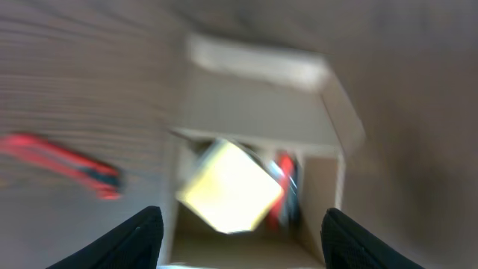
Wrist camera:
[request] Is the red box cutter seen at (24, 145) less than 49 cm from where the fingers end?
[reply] Yes
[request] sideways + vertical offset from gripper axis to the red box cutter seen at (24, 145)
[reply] 28.1 cm left, 7.6 cm down
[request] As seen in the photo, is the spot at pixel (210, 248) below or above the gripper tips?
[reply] Below
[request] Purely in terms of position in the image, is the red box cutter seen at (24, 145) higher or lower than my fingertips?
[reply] Higher
